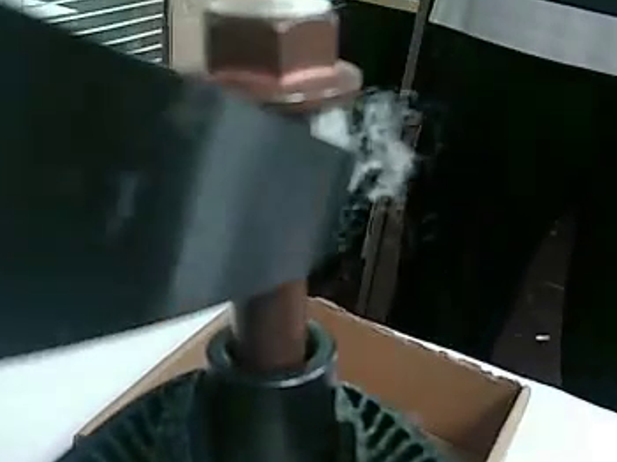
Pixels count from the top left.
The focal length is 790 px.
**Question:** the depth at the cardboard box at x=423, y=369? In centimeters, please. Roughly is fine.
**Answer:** approximately 41 centimeters

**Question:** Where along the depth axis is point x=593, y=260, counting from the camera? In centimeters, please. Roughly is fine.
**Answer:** approximately 90 centimeters

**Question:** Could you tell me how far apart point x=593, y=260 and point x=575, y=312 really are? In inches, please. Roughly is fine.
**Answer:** approximately 3 inches

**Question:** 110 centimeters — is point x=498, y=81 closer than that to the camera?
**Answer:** yes

